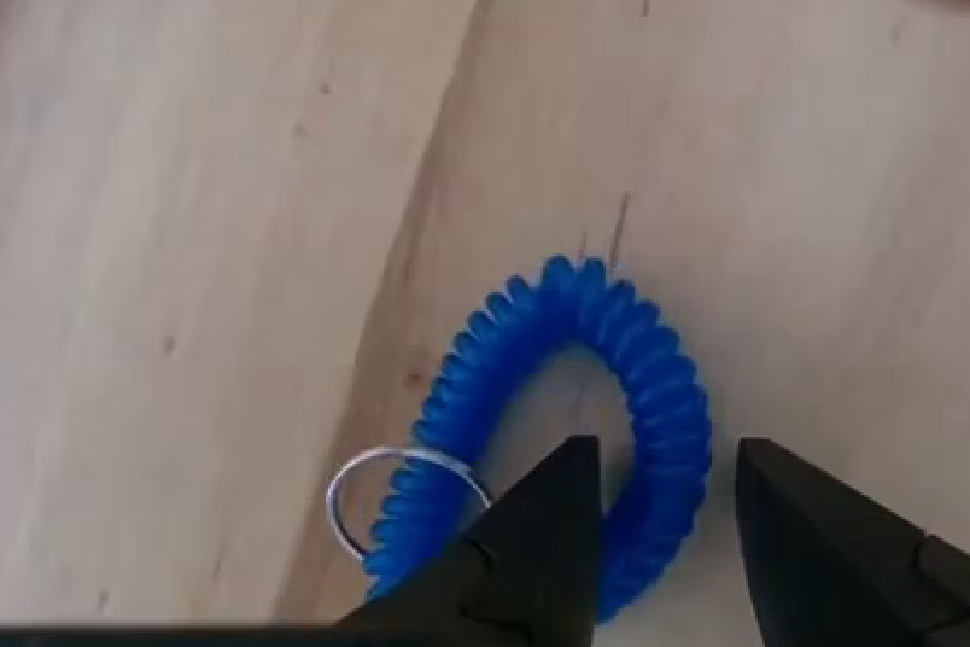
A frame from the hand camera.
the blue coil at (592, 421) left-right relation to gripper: left
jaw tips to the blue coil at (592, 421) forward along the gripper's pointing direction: 0.2 inches
